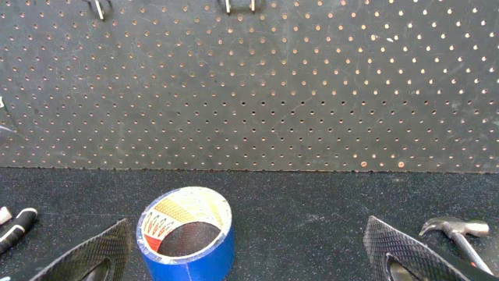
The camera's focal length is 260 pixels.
Q1. Which horizontal direction does the tape roll at (184, 225) take toward the hammer at (456, 227) in this image, right or left?
A1. right

Q2. State whether the pegboard at (341, 85) appears to the left or right of the gripper in the photo.
A2. right

Q3. In the direction the gripper is pointing, would moving 6.3 cm leave the fingertips short of the tape roll at (184, 225)? Write 1 for yes and 0 for no.
A3. 1

